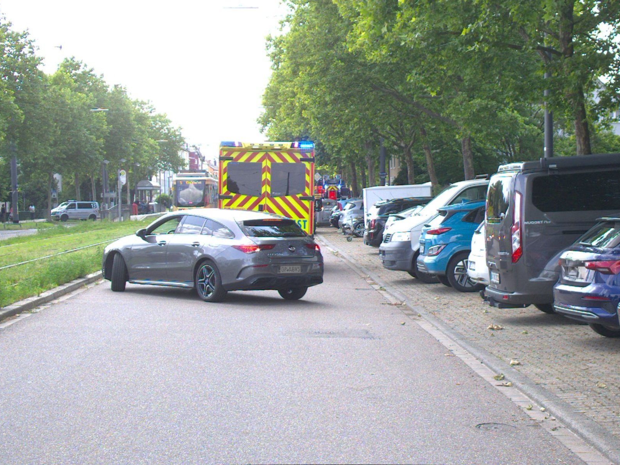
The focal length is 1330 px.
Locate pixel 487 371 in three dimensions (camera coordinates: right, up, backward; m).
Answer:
(1.67, -1.31, -12.51)

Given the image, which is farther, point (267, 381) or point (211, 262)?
point (211, 262)

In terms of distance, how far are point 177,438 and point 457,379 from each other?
3.90 meters

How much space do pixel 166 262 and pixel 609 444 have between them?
1400 cm

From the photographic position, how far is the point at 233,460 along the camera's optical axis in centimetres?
805

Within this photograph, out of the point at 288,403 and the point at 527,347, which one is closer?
the point at 288,403

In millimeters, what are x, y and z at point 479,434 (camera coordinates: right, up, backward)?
(1155, -1372, -9058)

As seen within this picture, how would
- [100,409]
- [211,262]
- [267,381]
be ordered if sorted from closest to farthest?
[100,409] < [267,381] < [211,262]

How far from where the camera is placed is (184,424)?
9.32 m

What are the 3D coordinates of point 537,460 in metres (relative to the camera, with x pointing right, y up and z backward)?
(1.40, -1.39, -8.14)

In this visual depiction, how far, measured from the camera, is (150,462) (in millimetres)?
7880

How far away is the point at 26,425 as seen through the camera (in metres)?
9.13

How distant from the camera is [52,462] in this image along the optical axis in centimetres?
785

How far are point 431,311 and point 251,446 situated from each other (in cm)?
1089

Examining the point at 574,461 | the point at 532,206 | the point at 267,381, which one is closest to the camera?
the point at 574,461

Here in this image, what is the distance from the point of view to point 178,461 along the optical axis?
26.1 ft

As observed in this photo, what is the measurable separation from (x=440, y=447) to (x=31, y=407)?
128 inches

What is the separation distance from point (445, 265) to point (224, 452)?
14630mm

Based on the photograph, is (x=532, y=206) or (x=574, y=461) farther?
(x=532, y=206)

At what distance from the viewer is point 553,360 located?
42.7 ft

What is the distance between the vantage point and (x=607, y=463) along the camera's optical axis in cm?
808

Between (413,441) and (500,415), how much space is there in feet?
4.45

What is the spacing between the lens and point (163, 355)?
44.3 feet
